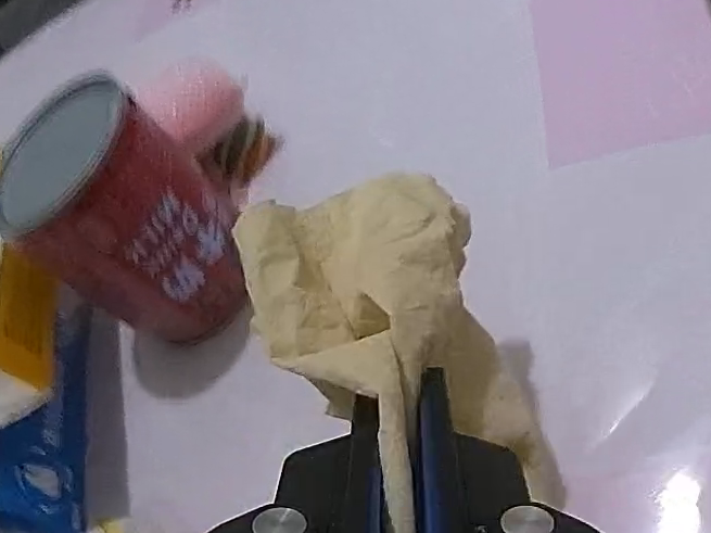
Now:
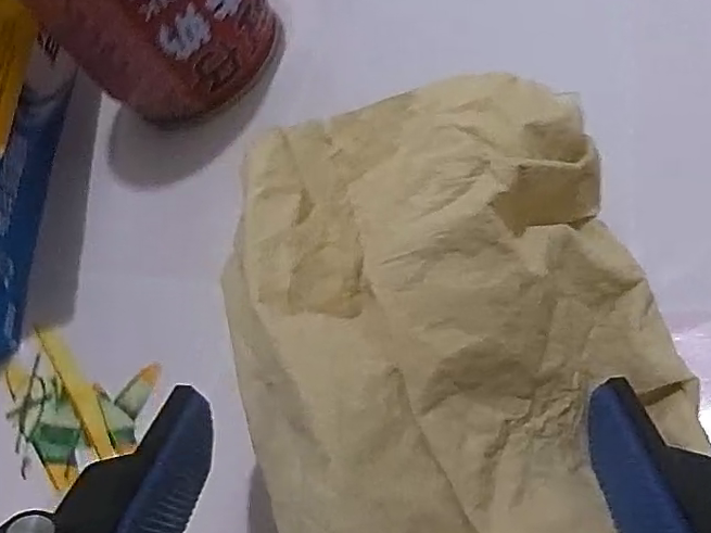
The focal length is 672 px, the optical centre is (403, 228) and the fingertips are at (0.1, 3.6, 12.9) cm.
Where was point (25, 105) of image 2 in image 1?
[57, 334]
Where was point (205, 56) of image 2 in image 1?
[203, 294]
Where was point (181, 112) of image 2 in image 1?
[192, 334]
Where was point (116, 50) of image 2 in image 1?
[129, 298]
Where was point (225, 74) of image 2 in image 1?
[222, 301]
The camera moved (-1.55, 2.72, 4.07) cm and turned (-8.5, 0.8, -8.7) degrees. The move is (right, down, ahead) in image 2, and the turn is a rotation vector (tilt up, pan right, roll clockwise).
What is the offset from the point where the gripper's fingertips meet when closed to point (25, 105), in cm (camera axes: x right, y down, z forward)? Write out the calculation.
Same point in image 1: (57, 334)
Lens distortion: too large to triangulate
Depth ≈ 21.2 cm
Right of the camera ≈ -13.7 cm
Down from the camera ≈ -4.4 cm
Offset = (right, down, depth) - fingertips = (-13.7, -4.4, 21.2) - (0.1, 3.6, 12.9) = (-13.8, -8.0, 8.3) cm
Would the fingertips close on that exact spot? no
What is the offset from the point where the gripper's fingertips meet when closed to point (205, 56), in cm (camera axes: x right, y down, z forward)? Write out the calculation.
Same point in image 1: (203, 294)
Lens distortion: too large to triangulate
Depth ≈ 17.6 cm
Right of the camera ≈ -5.5 cm
Down from the camera ≈ -4.7 cm
Offset = (right, down, depth) - fingertips = (-5.5, -4.7, 17.6) - (0.1, 3.6, 12.9) = (-5.6, -8.3, 4.7) cm
Would the fingertips close on that exact spot? no
